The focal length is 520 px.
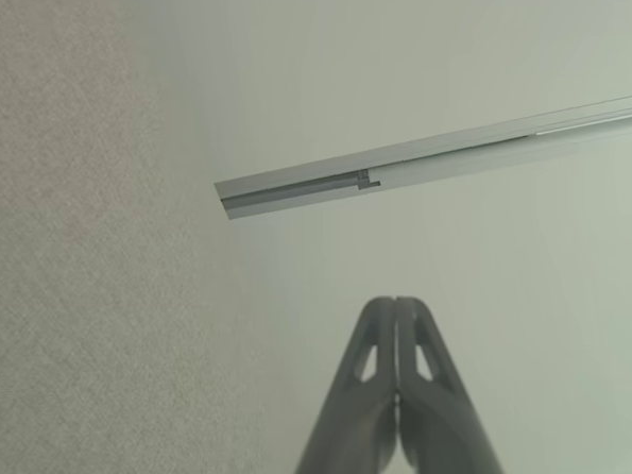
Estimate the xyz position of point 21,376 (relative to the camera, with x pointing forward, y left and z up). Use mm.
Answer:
(215, 112, -54)

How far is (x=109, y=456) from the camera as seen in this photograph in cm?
24.9

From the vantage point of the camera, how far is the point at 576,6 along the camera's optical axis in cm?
57.6

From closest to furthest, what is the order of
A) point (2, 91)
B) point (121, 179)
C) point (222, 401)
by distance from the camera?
point (2, 91) < point (121, 179) < point (222, 401)

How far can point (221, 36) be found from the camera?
2.076 ft

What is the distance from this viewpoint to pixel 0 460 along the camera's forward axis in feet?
0.645

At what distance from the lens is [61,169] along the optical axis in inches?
10.41

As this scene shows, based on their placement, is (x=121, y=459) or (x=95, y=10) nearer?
(x=121, y=459)

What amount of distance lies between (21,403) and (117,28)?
0.243 m

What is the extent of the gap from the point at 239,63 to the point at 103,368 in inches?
18.43

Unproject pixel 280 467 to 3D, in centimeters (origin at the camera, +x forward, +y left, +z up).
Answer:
(45.0, 3.0, -20.0)

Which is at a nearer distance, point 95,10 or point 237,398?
point 95,10

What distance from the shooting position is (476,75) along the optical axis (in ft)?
2.061

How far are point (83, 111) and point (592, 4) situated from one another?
1.824ft

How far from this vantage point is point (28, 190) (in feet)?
0.787

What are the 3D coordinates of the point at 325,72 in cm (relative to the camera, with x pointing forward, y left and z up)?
(64.0, -1.4, 19.5)

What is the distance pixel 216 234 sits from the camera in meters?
0.438

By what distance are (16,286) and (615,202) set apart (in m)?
0.731

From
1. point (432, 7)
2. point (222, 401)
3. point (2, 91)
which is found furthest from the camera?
point (432, 7)

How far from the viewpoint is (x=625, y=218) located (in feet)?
2.329

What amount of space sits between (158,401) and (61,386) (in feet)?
0.236

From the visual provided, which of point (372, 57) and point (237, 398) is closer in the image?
point (237, 398)

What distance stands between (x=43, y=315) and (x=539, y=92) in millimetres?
600
